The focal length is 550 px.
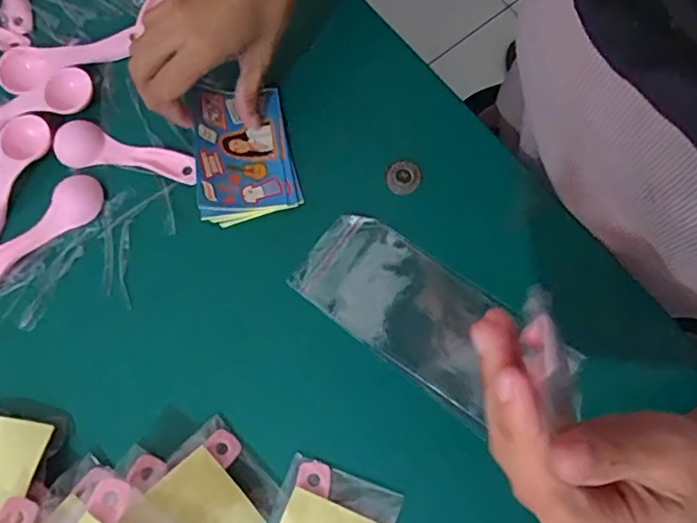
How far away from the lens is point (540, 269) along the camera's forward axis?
0.358m

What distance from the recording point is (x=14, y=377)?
0.356 m

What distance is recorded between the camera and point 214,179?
36.5 cm

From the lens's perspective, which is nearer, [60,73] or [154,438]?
[154,438]

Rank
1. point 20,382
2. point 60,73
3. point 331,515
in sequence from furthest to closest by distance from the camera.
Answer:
point 60,73, point 20,382, point 331,515

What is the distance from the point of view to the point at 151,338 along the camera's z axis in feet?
1.204

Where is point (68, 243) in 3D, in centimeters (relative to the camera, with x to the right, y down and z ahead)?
(-19.6, -1.3, 38.0)

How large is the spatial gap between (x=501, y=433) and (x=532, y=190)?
9.14 inches

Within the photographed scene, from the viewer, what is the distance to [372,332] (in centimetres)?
36.3

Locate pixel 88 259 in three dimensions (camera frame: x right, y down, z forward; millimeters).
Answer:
(-179, -1, 376)

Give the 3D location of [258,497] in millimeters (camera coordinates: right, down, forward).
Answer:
(-54, 143, 332)

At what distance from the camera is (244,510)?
32.3 centimetres

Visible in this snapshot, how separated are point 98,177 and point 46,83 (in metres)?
0.081

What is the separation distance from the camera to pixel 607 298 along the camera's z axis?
0.360m

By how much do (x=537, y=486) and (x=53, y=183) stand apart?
0.373 meters

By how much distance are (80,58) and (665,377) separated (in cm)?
46.0

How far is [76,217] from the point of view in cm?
38.3

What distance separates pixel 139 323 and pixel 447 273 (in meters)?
0.209

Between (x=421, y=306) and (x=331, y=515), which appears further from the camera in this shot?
(x=421, y=306)

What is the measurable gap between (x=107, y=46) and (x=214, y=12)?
147 mm

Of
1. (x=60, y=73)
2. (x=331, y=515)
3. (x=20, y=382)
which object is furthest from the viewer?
(x=60, y=73)

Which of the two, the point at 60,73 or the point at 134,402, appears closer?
the point at 134,402

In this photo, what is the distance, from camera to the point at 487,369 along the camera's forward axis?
7.41 inches
